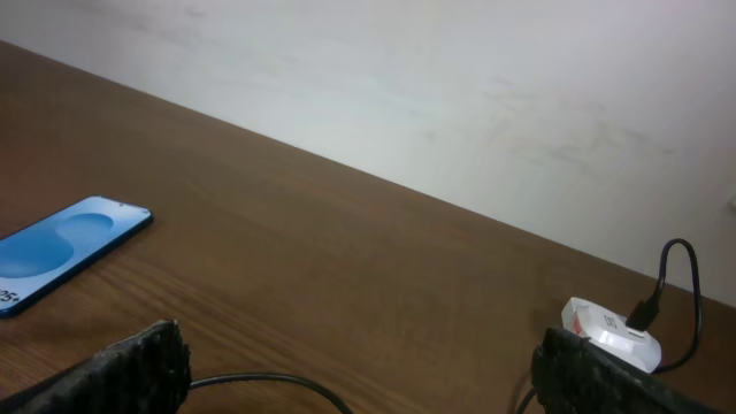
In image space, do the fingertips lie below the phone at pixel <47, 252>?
Yes.
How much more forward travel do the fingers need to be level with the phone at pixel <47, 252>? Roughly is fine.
Approx. 20 cm.
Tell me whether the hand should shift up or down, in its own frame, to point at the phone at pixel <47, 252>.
For pointing at the phone at pixel <47, 252>, the required vertical shift in the gripper frame is down.
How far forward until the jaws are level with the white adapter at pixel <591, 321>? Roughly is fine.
Estimated 19 cm.
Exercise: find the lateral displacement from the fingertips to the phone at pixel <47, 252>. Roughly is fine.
Looks like 27 cm to the left.
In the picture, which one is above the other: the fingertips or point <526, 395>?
The fingertips appear above point <526, 395> in the picture.
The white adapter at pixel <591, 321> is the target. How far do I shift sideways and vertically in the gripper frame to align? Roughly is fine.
Go 20 cm to the right and 16 cm down.
